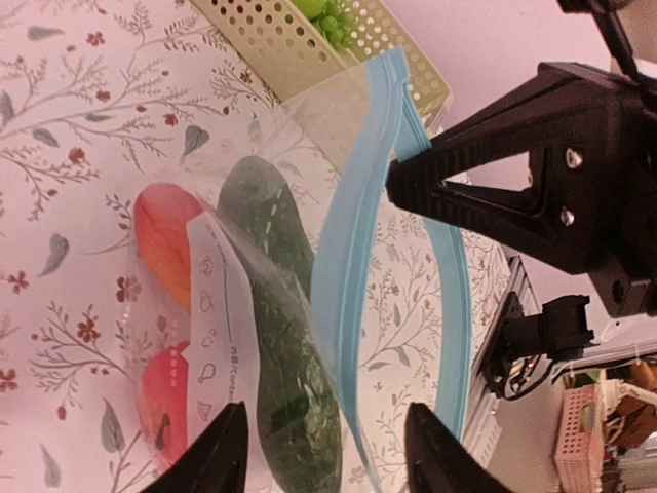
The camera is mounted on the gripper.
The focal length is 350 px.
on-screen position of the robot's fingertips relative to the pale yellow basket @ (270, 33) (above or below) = below
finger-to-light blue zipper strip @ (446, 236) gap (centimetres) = 8.3
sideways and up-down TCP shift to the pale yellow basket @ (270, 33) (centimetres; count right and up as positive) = (-4.9, 13.6)
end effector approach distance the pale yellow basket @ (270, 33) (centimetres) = 25.5
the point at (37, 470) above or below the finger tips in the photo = below
